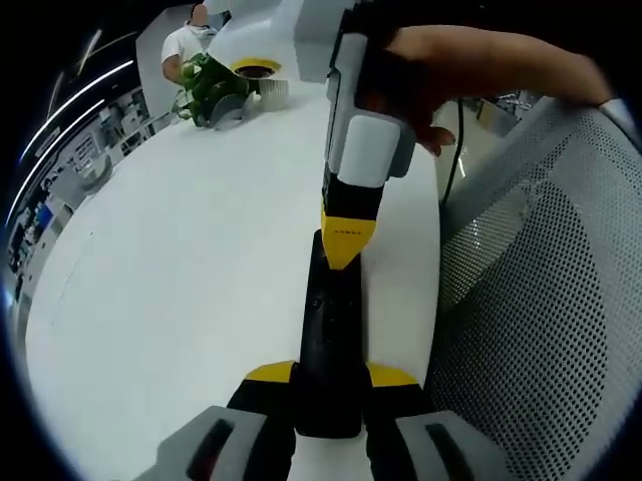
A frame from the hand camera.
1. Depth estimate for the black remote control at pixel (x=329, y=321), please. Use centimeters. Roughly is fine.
about 12 cm
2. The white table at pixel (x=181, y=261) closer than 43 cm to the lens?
yes
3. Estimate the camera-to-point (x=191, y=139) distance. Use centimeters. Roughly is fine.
about 40 cm
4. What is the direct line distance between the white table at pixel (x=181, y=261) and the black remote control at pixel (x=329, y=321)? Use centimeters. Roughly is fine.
about 16 cm
